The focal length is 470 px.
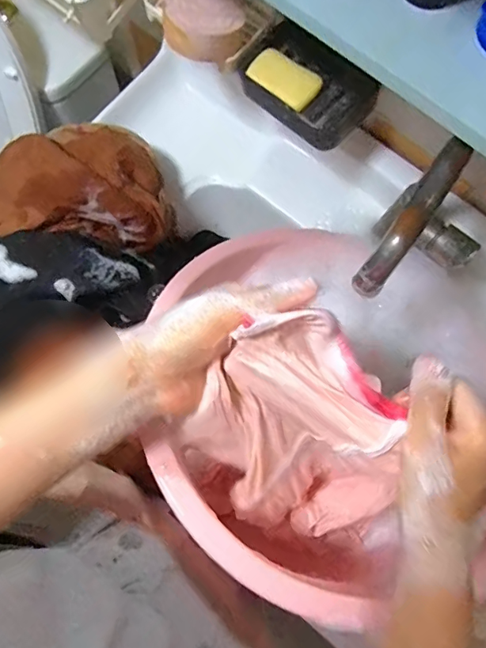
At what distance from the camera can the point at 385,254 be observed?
37.0 cm

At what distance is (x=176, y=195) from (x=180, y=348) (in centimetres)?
40.5

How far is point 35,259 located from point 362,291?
0.372m

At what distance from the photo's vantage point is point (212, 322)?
0.990ft

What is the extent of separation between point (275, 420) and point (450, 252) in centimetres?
31.3

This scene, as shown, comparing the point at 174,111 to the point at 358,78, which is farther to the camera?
the point at 174,111

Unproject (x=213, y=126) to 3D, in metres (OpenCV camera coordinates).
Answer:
(-0.042, -0.275, 0.671)

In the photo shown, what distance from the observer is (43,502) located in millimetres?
411

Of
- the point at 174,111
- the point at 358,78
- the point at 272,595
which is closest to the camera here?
the point at 272,595

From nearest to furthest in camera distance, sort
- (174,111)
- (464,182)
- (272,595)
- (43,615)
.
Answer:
1. (43,615)
2. (272,595)
3. (464,182)
4. (174,111)

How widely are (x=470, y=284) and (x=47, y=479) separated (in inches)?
19.20

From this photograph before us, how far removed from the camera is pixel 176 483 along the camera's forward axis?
37.8 centimetres

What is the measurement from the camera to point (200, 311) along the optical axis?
0.302m

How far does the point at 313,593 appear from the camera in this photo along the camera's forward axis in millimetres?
363

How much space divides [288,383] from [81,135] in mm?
438

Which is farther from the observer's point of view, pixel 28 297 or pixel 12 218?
pixel 12 218

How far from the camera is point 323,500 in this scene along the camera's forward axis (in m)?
0.446

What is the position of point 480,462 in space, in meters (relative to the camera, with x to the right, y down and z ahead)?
(0.154, 0.090, 0.302)

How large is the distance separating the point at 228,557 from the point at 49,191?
1.533 feet

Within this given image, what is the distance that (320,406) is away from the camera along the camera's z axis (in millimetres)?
324

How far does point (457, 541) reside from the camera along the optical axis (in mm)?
293

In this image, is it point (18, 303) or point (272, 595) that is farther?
point (18, 303)

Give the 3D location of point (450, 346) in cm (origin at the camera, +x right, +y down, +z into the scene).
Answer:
(23.1, 2.6, 52.5)
